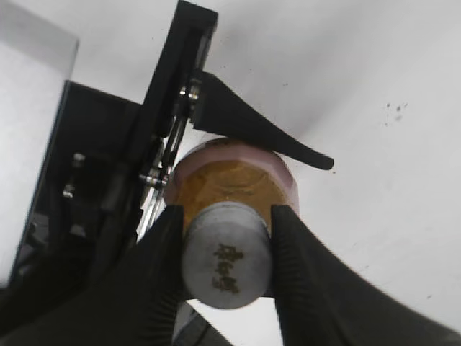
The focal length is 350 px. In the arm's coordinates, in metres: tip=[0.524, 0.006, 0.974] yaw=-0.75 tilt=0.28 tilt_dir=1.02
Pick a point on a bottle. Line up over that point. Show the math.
Bottle: at (227, 182)
Spot straight below the gripper: (228, 233)
Gap right in the image: about -0.002 m
Gap up in the image: about 0.012 m
Image right, in the arm's axes = (cos(yaw), sin(yaw)) = (cos(-0.75), sin(-0.75)) = (0.732, -0.682)
Image up, in the arm's axes = (-sin(yaw), cos(yaw)) = (0.682, 0.732)
Move = gap right * image right + gap up * image up = -0.002 * (0.732, -0.682) + 0.012 * (0.682, 0.732) = (0.007, 0.010) m
Goal = tip + move = (0.524, 0.006) + (0.007, 0.010) = (0.531, 0.016) m
Distance to move = sqrt(0.007^2 + 0.010^2) = 0.012 m
Already lined up (within 0.02 m)? 0.012 < 0.02, so yes
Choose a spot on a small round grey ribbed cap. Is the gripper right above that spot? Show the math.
Small round grey ribbed cap: at (226, 256)
Spot straight below the gripper: (228, 233)
Gap right in the image: about 0.000 m
Gap up in the image: about -0.001 m
Image right, in the arm's axes = (cos(yaw), sin(yaw)) = (cos(-0.75), sin(-0.75)) = (0.732, -0.682)
Image up, in the arm's axes = (-sin(yaw), cos(yaw)) = (0.682, 0.732)
Move = gap right * image right + gap up * image up = 0.000 * (0.732, -0.682) + (-0.001) * (0.682, 0.732) = (-0.001, -0.001) m
Goal = tip + move = (0.524, 0.006) + (-0.001, -0.001) = (0.523, 0.005) m
Distance to move = sqrt((-0.001)^2 + (-0.001)^2) = 0.001 m
Lined up (within 0.02 m)? 0.001 < 0.02, so yes
